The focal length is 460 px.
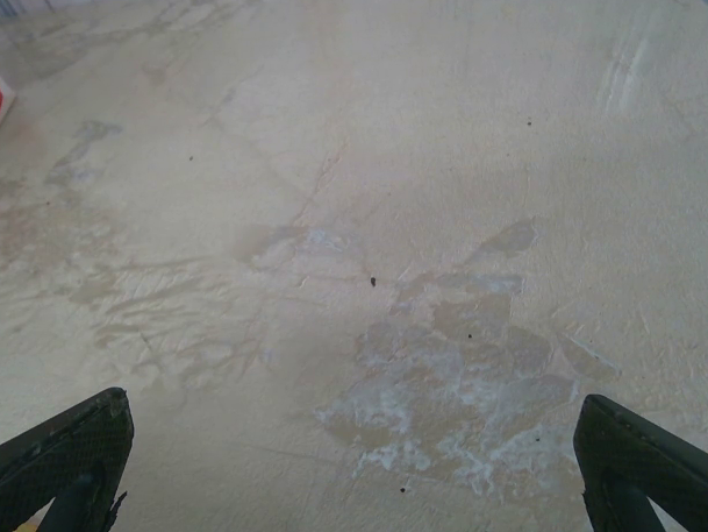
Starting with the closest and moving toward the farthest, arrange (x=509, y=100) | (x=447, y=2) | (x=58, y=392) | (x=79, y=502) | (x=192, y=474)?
1. (x=79, y=502)
2. (x=192, y=474)
3. (x=58, y=392)
4. (x=509, y=100)
5. (x=447, y=2)

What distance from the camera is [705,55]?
0.244 m

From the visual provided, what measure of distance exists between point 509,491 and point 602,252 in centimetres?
9.9

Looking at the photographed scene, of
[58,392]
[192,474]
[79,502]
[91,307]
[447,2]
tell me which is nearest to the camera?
[79,502]

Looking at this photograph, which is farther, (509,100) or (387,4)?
(387,4)

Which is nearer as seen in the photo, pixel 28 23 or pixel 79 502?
pixel 79 502

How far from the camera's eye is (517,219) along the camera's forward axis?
0.636ft

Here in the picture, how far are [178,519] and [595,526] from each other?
11.7cm

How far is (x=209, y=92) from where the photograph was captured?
281mm

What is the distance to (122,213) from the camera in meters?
0.225

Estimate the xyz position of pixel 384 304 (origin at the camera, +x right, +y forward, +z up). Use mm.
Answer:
(12, 177, -15)

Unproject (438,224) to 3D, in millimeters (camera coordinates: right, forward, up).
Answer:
(36, 197, 18)

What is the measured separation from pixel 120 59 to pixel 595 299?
33.8 cm

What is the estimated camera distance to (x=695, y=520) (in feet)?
0.208

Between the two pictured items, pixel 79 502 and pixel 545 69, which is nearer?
pixel 79 502

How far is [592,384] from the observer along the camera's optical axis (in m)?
0.150

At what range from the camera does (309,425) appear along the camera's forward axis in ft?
0.502

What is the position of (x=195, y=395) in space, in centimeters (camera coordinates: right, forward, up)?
(-5.7, 16.4, -4.6)

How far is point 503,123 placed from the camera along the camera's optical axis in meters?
0.231

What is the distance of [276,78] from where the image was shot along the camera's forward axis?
281mm

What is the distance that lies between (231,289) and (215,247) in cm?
2.6

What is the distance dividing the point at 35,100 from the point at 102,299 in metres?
0.196

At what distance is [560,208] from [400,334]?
9.0 centimetres
